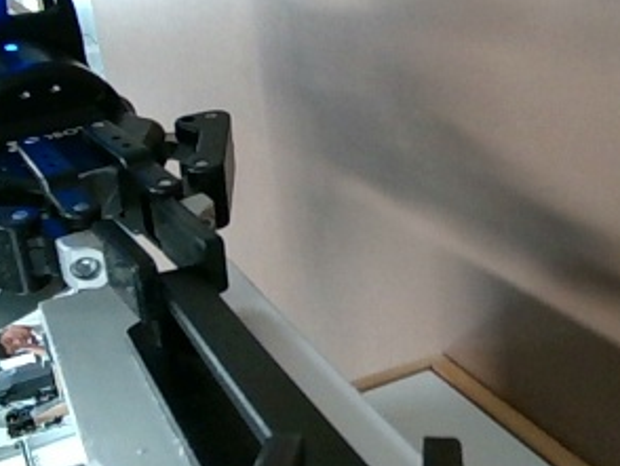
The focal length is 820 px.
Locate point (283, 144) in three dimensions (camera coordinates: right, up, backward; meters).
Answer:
(-0.018, 0.065, -0.606)

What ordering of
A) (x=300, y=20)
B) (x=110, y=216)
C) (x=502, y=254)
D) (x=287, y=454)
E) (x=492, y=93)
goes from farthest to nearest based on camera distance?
(x=300, y=20), (x=502, y=254), (x=492, y=93), (x=110, y=216), (x=287, y=454)

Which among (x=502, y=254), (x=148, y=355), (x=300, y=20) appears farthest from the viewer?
(x=300, y=20)

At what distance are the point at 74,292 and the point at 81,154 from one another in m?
0.051

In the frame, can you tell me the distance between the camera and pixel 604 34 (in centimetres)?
26.5

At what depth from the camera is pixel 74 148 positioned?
0.307 meters

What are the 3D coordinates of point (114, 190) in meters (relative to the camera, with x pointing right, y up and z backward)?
(-0.065, 0.015, -0.288)

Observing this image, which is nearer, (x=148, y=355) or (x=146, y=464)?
(x=146, y=464)

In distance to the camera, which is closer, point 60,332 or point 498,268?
point 60,332

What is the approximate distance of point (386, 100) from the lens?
0.433 m

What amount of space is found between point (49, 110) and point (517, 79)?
18.0cm

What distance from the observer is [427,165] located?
1.345 ft

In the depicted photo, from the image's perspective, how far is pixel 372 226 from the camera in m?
0.493

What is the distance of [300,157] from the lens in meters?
0.584

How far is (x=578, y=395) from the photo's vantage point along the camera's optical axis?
33.2 centimetres

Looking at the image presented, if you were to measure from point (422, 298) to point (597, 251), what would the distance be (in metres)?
0.165

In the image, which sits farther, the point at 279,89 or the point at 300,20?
the point at 279,89

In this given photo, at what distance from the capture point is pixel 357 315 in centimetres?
55.1

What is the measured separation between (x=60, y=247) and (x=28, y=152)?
0.043 m

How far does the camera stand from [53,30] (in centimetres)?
34.5

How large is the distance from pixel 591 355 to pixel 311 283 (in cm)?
32.7

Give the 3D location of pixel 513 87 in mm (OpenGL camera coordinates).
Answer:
(83, 59, -323)

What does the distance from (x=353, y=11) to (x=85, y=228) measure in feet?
0.746
